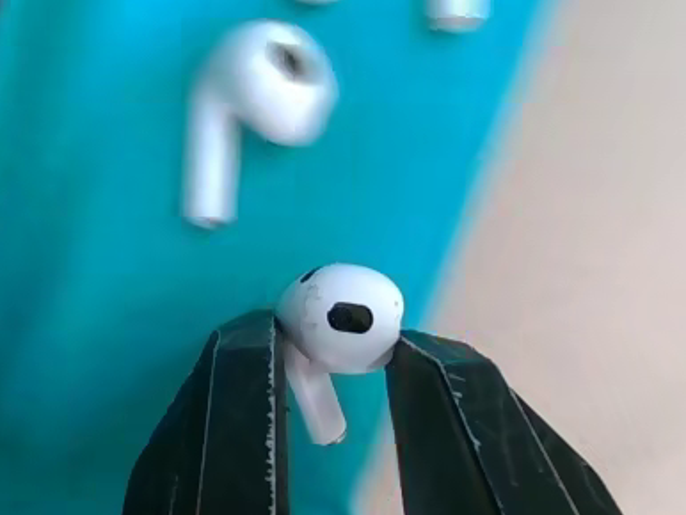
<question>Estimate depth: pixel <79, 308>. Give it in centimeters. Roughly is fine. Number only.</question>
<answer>10</answer>
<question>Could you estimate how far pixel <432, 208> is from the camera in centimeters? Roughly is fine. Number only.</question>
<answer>12</answer>
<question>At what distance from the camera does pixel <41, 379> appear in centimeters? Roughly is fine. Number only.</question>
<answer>10</answer>
